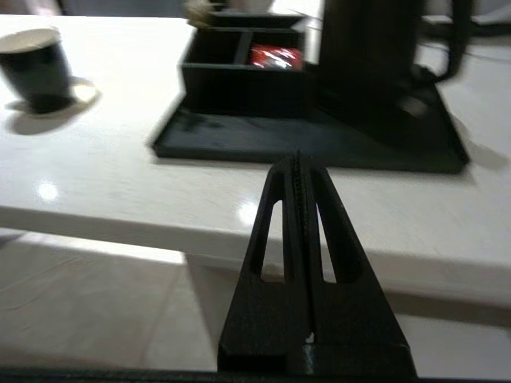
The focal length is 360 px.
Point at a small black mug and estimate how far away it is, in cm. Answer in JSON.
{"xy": [27, 52], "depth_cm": 44.4}
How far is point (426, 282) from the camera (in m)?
0.311
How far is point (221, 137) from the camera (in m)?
0.423
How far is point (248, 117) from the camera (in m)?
0.459
